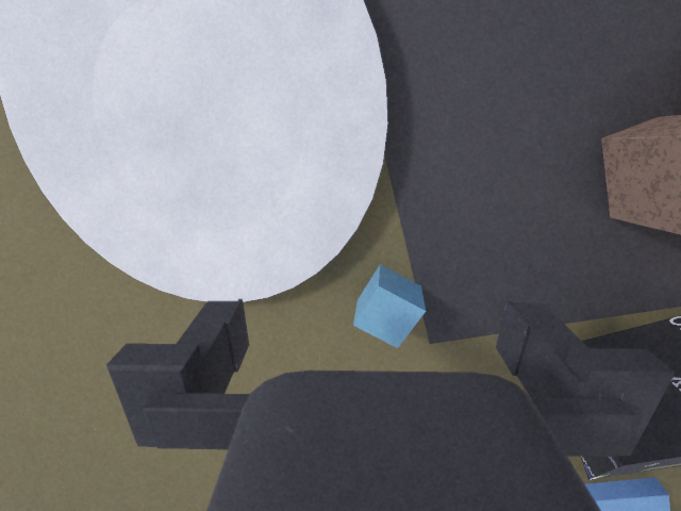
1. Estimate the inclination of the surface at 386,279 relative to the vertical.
0°
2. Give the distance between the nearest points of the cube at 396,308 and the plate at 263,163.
3.0 cm
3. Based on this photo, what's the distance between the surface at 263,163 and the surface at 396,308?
12.7 cm
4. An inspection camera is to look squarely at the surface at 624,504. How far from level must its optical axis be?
88°
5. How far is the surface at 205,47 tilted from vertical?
90°
